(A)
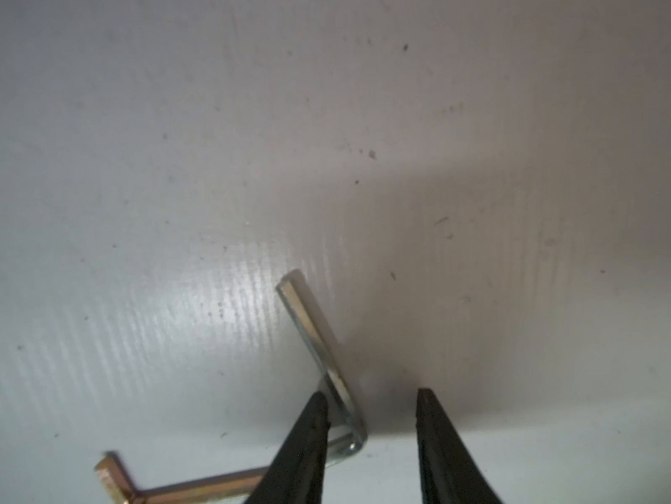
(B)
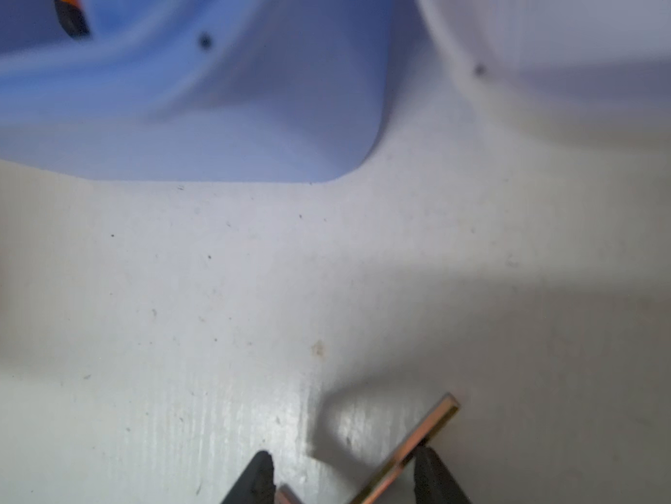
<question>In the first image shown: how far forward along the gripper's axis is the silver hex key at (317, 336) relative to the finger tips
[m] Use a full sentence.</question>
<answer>Measured along the approach axis, the fingertips are short of the silver hex key at (317, 336) by 0.007 m.</answer>
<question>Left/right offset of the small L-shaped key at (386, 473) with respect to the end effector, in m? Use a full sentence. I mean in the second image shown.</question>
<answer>Measured left/right from the fingertips, the small L-shaped key at (386, 473) sits 0.014 m right.</answer>
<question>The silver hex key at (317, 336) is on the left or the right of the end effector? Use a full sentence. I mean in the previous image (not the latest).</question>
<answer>With respect to the fingers, the silver hex key at (317, 336) is located on the left.</answer>
